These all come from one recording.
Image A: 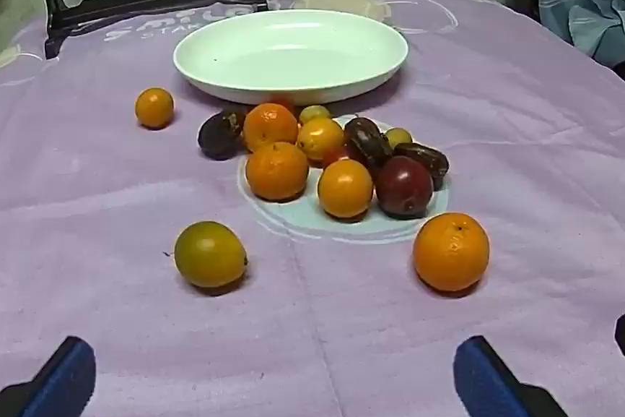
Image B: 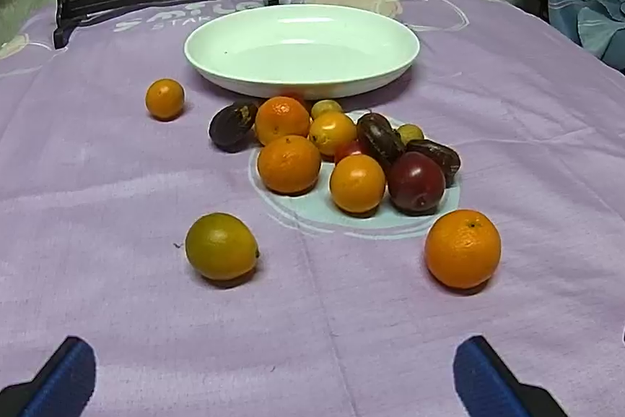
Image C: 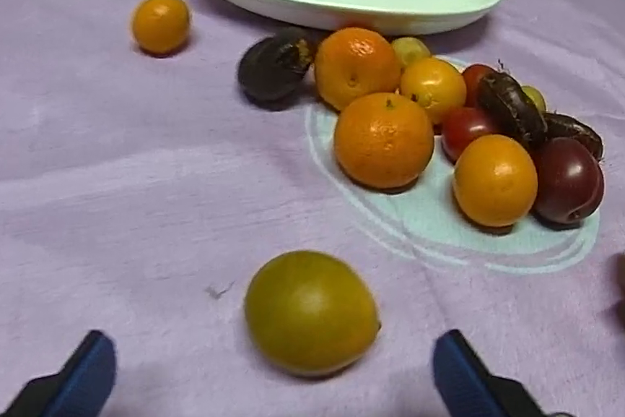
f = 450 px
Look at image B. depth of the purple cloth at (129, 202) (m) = 0.311
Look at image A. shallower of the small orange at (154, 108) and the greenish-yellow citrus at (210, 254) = greenish-yellow citrus
